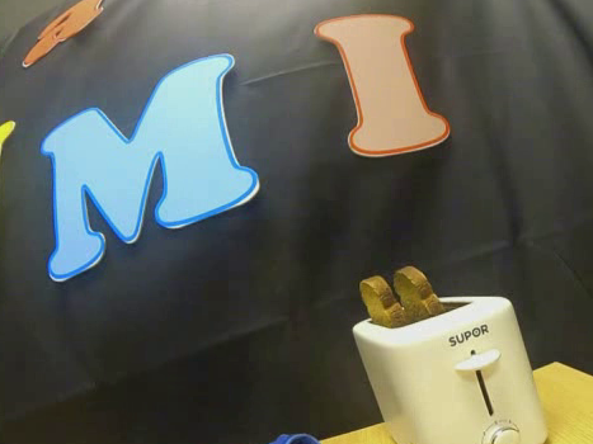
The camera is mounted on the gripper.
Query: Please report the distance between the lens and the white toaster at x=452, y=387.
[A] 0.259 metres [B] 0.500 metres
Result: A
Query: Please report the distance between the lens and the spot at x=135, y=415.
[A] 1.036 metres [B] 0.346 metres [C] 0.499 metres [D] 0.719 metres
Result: C
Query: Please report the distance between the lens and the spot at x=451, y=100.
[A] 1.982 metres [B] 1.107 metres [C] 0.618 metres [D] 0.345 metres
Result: C
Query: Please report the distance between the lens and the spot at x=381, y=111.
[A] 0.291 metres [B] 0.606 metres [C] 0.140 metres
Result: B
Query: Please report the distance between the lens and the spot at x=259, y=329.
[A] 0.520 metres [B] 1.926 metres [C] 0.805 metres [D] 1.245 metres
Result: A
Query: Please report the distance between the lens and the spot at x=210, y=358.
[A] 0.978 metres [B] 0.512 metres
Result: B
